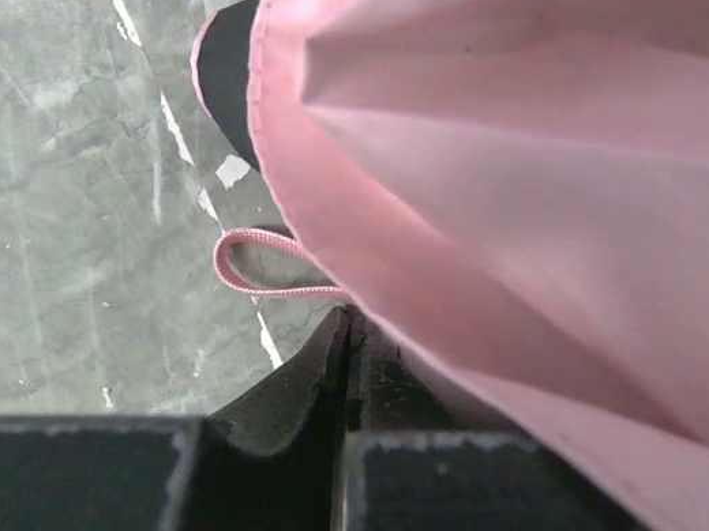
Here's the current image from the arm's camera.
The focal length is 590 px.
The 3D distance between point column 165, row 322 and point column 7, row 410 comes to 5.5 cm.
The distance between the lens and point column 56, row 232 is 14.7 cm.
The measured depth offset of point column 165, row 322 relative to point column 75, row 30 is 2.5 cm.
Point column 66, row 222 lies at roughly 14.6 cm from the camera.
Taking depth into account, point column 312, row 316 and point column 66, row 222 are 6.5 cm apart.
